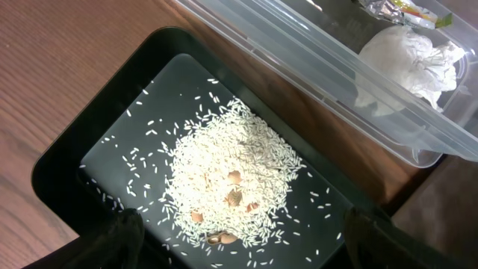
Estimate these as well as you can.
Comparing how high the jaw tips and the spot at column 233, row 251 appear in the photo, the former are higher.
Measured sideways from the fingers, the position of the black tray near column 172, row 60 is 2.6 in to the left.
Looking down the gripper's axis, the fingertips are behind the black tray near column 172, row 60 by 6.9 in.
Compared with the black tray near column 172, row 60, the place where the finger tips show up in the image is lower.
